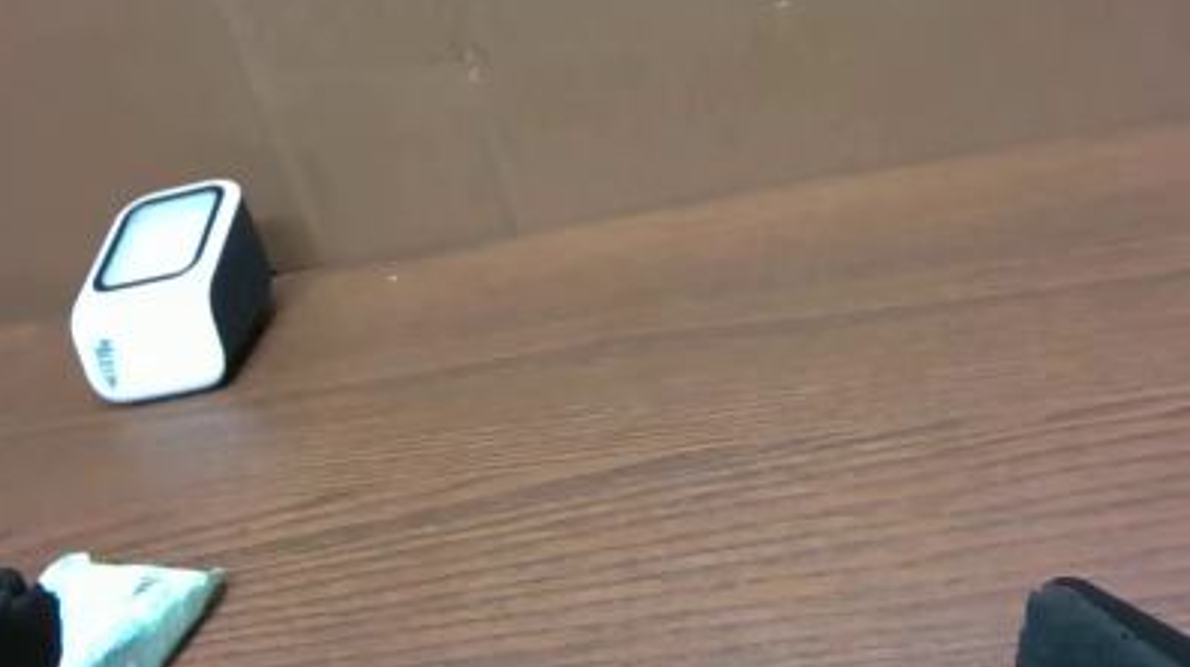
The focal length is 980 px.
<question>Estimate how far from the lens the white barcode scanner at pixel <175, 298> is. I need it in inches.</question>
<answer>around 21.6 in</answer>
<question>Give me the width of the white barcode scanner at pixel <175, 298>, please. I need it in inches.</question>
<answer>around 4.7 in</answer>
